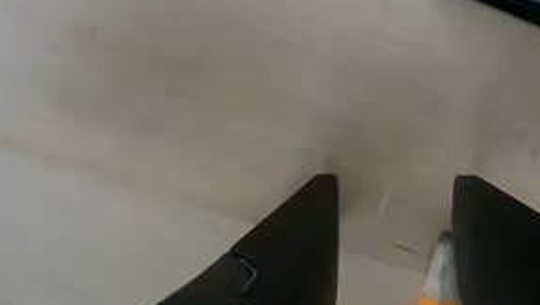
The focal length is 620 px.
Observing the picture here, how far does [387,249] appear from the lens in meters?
0.117

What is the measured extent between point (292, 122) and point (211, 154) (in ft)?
0.051

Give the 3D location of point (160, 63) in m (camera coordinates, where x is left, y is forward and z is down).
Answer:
(0.019, 0.108, -0.016)

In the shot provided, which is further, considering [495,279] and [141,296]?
[141,296]

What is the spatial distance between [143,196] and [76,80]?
2.3 cm

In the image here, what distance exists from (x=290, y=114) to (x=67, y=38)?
4.0cm

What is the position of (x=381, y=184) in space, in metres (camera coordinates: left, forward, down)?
(-0.021, 0.115, 0.006)

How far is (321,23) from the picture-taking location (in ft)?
0.360

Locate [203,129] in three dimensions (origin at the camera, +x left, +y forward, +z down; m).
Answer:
(0.011, 0.111, -0.004)

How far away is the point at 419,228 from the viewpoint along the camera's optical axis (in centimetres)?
11.7

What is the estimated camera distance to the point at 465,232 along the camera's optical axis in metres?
0.093

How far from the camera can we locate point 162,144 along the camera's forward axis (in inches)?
4.34

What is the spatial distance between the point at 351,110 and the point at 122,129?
0.133ft

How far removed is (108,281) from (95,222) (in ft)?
0.035

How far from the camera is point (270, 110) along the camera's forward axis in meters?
0.111

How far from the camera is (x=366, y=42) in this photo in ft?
0.364

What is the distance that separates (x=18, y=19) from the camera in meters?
0.105

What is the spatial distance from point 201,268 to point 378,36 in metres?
0.053

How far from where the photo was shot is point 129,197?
0.364 feet

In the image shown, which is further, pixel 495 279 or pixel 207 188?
pixel 207 188

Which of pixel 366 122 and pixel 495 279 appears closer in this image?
pixel 495 279
